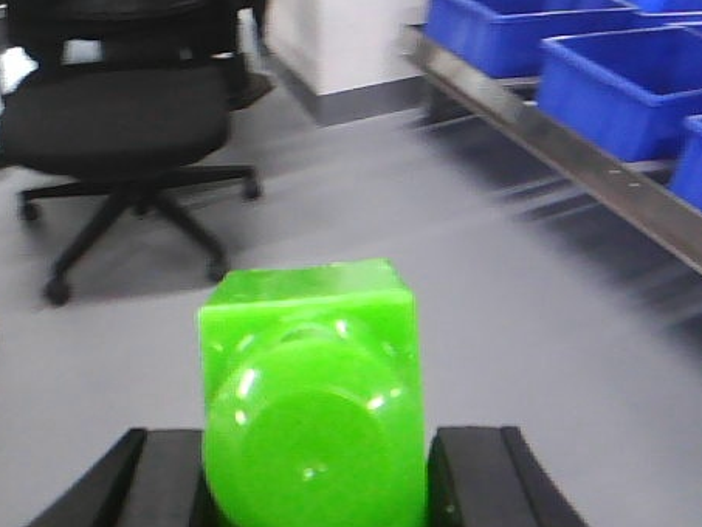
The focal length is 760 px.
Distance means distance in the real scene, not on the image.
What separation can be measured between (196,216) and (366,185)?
0.498m

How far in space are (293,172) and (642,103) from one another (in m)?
1.022

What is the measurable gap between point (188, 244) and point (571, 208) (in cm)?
104.2

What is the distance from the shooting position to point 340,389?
0.095m

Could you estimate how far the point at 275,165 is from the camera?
2.298 metres

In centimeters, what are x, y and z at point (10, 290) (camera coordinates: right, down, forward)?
(-81.8, 6.5, 180.5)

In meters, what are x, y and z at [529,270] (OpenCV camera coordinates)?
(0.438, 0.018, 1.923)

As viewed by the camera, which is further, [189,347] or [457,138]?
[457,138]

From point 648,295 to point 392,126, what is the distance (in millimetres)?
996

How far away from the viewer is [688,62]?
6.457 feet

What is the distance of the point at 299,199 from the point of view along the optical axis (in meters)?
2.152

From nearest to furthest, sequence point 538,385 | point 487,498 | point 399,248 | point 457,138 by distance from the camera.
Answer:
point 487,498, point 538,385, point 399,248, point 457,138

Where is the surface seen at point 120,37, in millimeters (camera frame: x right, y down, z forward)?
(-571, -558, 1874)

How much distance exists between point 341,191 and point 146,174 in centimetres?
70.5

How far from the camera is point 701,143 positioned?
1468 mm

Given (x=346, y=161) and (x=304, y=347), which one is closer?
(x=304, y=347)

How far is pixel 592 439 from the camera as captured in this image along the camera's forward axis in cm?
151.6

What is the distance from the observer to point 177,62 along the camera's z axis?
1876 millimetres

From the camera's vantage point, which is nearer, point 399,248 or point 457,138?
point 399,248

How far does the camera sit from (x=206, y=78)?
1801 mm

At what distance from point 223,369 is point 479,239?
76.83 inches

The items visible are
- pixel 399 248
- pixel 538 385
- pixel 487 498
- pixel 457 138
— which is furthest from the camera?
pixel 457 138

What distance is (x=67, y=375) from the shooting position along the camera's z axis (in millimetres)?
1591
